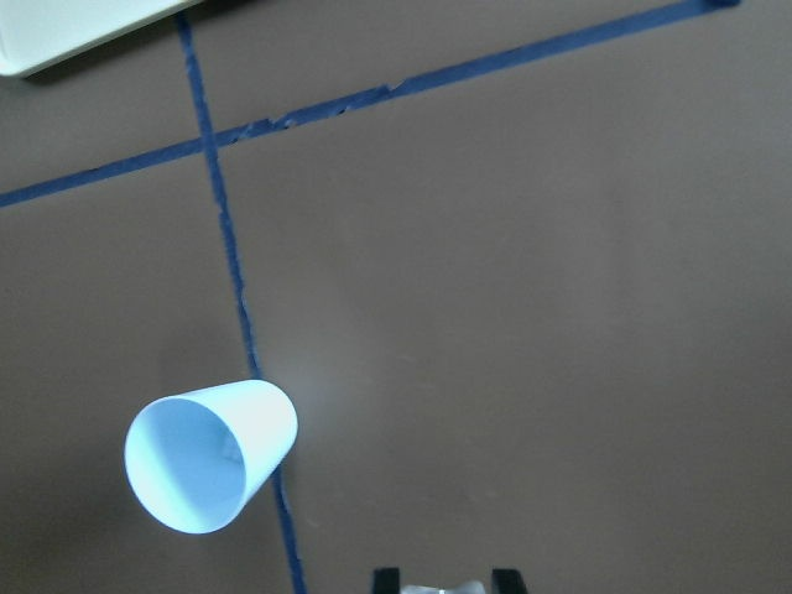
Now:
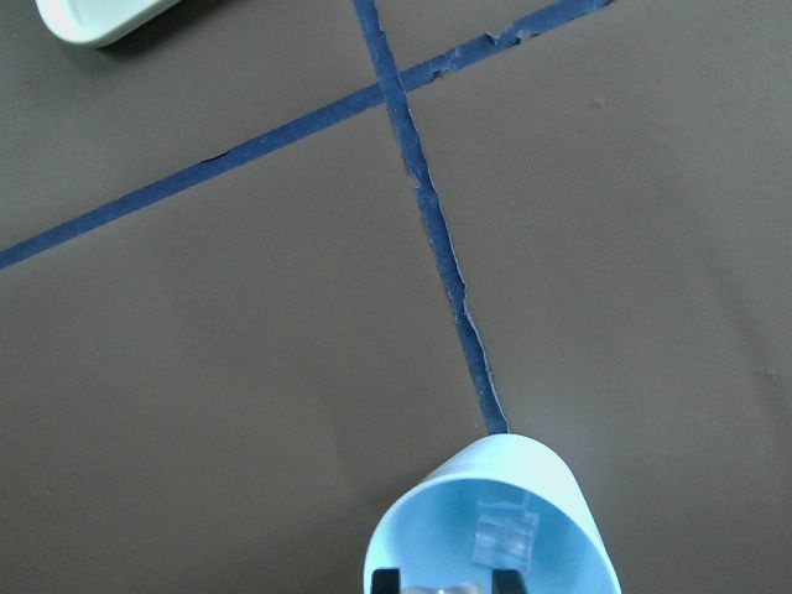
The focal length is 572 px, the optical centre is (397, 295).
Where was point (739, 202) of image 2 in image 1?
[402, 254]
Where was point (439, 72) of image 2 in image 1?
[238, 138]
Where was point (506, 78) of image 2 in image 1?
[278, 150]
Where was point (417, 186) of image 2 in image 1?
[219, 211]
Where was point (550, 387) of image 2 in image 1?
[287, 353]
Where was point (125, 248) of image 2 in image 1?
[28, 223]
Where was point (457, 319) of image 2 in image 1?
[237, 303]
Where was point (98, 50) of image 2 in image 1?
[16, 76]
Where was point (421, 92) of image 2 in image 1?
[226, 149]
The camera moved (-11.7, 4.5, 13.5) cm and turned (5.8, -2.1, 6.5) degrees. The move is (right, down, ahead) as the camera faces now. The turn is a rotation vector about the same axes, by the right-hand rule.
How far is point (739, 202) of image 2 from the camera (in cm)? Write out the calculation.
In image 1: (402, 254)
Lens distortion: small
Without the rotation = (402, 254) rotated by (-5.8, 2.1, -6.5) degrees = (422, 310)
Disparity in x = 422 − 739 = -317 px
Pixels from centre = 422 − 397 = 25 px
Depth = (focal length × move right − pixels from centre × move ahead) ÷ disparity = (572 × (-11.7) − 25 × 13.5) ÷ (-317) = (-6692.4 − 337.5) ÷ (-317) = -7029.9 ÷ (-317) = 22.2 cm
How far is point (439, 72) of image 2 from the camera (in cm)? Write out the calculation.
In image 1: (238, 138)
Lens distortion: small
Without the rotation = (238, 138) rotated by (-5.8, 2.1, -6.5) degrees = (250, 217)
Disparity in x = 250 − 439 = -189 px
Pixels from centre = 250 − 397 = -147 px
Depth = (focal length × move right − pixels from centre × move ahead) ÷ disparity = (572 × (-11.7) − (-147) × 13.5) ÷ (-189) = (-6692.4 − (-1984.5)) ÷ (-189) = -4707.9 ÷ (-189) = 24.9 cm
